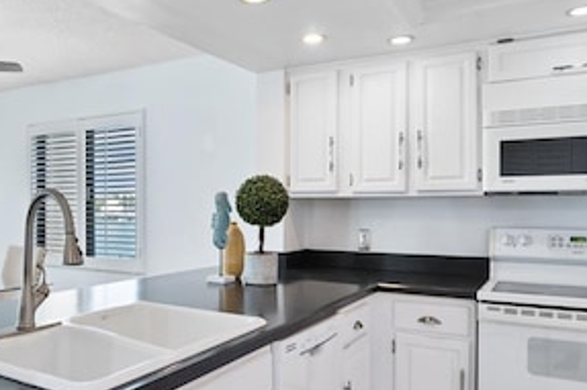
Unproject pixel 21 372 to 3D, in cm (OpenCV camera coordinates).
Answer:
(-62, 41, 113)

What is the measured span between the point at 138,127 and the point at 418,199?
7.01 feet

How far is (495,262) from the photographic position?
3.11 meters

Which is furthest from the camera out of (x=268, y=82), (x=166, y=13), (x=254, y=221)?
(x=268, y=82)

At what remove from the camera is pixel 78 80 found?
446cm

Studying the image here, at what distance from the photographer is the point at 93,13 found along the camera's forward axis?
302 centimetres

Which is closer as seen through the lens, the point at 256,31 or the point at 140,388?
the point at 140,388

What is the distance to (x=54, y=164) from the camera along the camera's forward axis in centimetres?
452

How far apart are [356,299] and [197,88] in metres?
2.11

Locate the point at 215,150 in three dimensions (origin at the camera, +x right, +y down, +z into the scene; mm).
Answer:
(-590, -319, 3872)

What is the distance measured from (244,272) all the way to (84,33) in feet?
6.17

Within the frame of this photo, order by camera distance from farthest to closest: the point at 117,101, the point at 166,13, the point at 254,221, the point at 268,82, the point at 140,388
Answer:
the point at 117,101 > the point at 268,82 > the point at 254,221 > the point at 166,13 > the point at 140,388

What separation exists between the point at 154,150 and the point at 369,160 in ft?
5.66

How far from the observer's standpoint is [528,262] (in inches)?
120

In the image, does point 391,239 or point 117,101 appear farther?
point 117,101

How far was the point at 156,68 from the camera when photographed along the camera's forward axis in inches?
162

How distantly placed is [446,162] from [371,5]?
1.03m

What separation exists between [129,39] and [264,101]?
1000 millimetres

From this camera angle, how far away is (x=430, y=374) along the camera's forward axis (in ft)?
9.15

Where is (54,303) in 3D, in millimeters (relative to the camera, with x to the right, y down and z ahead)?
(-984, 443, 2067)

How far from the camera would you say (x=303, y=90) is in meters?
3.38

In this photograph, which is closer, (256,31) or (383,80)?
(256,31)

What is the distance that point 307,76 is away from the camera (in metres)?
3.37
